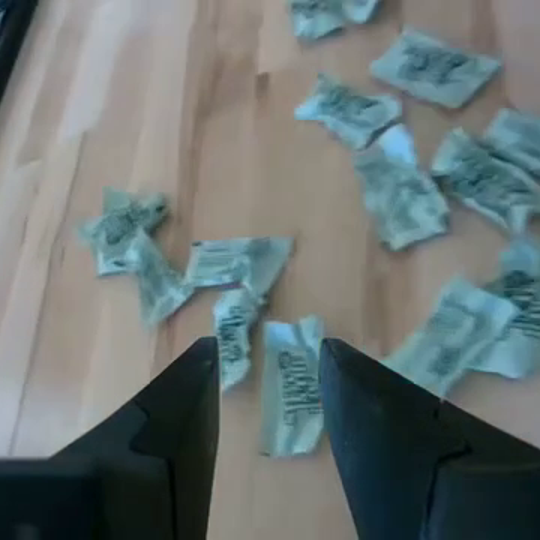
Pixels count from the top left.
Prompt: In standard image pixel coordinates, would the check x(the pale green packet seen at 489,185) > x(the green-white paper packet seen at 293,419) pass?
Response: yes

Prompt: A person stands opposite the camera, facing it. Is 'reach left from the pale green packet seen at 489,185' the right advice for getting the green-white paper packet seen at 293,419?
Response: no

